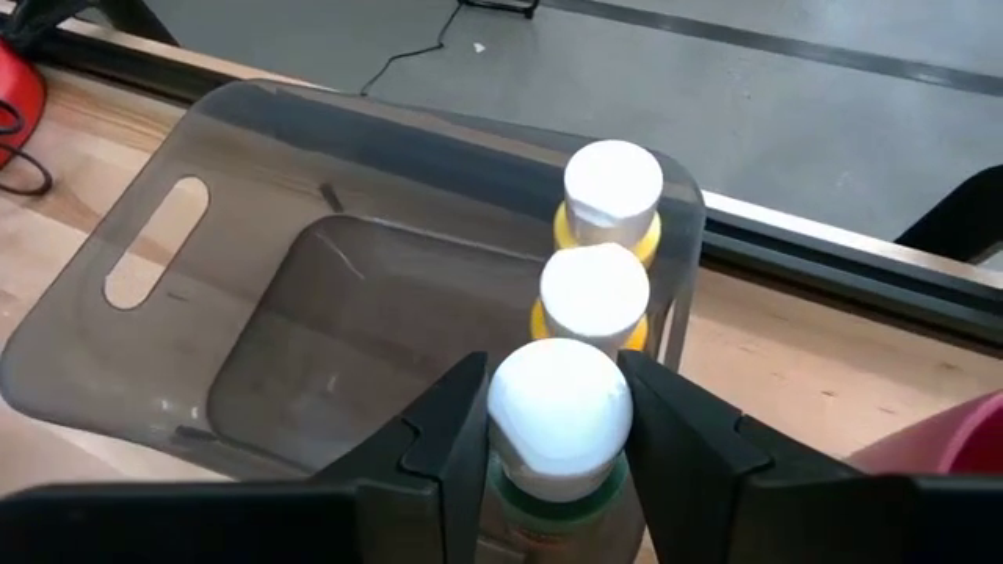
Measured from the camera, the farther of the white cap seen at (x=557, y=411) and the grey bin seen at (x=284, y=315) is the grey bin.
